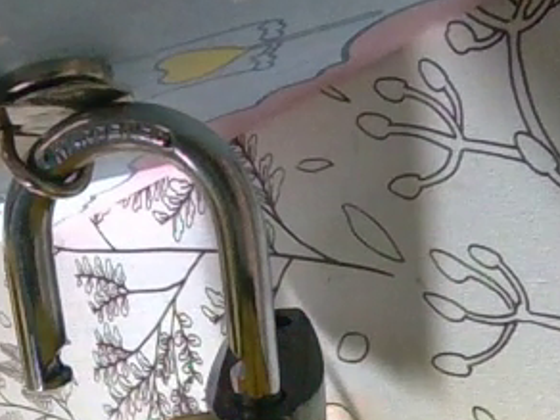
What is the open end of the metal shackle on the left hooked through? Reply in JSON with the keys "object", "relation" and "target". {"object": "shackle", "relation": "hooked through", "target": "metal ring"}
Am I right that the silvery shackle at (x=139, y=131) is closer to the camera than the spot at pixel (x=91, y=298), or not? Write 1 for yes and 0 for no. 1
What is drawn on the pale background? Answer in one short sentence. It has dark line drawings of branches, leaves and rounded buds.
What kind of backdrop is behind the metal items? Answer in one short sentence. They are in front of a pale printed surface, with a blue-grey area at the top edged in pink.
